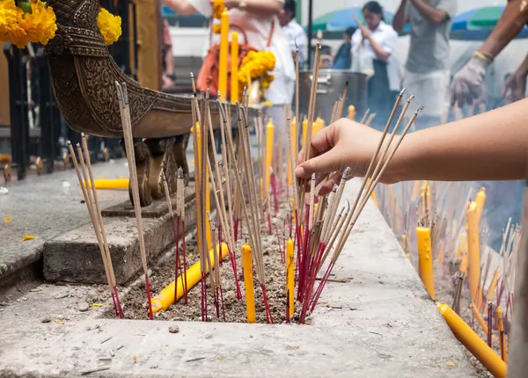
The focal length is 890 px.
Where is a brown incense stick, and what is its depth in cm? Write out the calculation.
Location: (96, 228)
Edges: (68, 141), (121, 316)
Apparent size = √((121 - 68)² + (316 - 141)²) = 183 px
Physical size ≈ 22.2 cm
Distance from the camera = focal length · physical size / apparent size = 890 · 22.2 / 183 = 108.0 cm
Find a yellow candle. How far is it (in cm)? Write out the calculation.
Location: (206, 189)
Edges: (196, 122), (209, 249)
Apparent size = √((209 - 196)² + (249 - 122)²) = 128 px
Physical size ≈ 16.7 cm
Distance from the camera = focal length · physical size / apparent size = 890 · 16.7 / 128 = 116.1 cm
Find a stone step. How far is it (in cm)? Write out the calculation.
Location: (121, 240)
Edges: (45, 272), (212, 203)
Apparent size = √((212 - 45)² + (272 - 203)²) = 181 px
Physical size ≈ 24.6 cm
Distance from the camera = focal length · physical size / apparent size = 890 · 24.6 / 181 = 121.0 cm
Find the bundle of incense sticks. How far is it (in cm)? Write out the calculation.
Location: (326, 213)
Edges: (299, 321), (402, 91)
Apparent size = √((402 - 299)² + (321 - 91)²) = 252 px
Physical size ≈ 31.0 cm
Distance from the camera = focal length · physical size / apparent size = 890 · 31.0 / 252 = 109.5 cm
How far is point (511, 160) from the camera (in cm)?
95.0
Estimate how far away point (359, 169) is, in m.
1.104
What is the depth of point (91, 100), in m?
1.268
